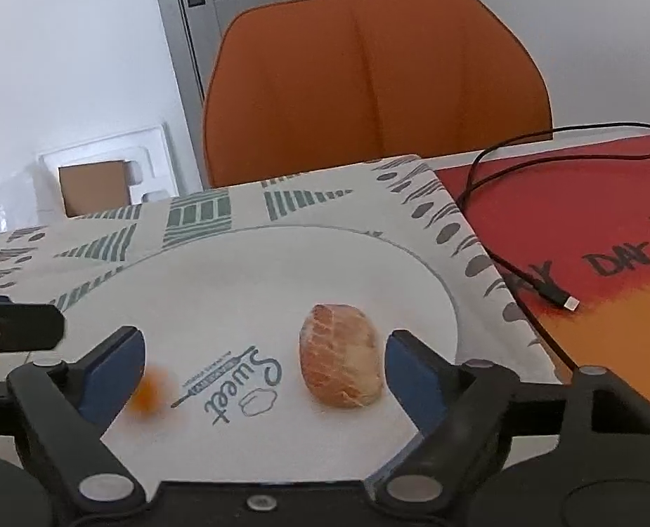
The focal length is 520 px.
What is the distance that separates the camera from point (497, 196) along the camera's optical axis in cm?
40.7

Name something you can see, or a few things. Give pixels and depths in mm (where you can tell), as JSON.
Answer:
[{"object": "black cable", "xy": [528, 282]}, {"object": "small orange scrap", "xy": [149, 391]}, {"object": "white plate", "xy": [247, 261], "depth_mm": 310}]

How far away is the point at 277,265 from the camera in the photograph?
30.6 cm

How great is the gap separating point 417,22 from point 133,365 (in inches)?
27.58

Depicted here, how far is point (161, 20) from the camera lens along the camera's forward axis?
4.721 feet

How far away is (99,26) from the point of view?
4.640 ft

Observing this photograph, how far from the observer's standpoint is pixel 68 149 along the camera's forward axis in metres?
1.58

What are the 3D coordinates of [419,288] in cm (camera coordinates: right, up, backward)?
(4.6, -1.2, -25.0)

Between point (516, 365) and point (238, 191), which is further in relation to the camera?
point (238, 191)

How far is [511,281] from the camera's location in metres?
0.31

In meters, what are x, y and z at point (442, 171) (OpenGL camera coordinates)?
(0.108, 0.082, -0.467)

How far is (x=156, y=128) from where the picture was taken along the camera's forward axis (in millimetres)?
1595

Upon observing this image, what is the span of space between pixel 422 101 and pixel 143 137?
1.16 m

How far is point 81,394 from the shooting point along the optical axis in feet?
0.31

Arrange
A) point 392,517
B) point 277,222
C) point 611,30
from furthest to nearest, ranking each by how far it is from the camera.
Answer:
point 611,30 > point 277,222 > point 392,517

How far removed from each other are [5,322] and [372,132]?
25.01 inches

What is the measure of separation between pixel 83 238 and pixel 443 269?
31.1cm

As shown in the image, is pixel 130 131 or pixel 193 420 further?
pixel 130 131
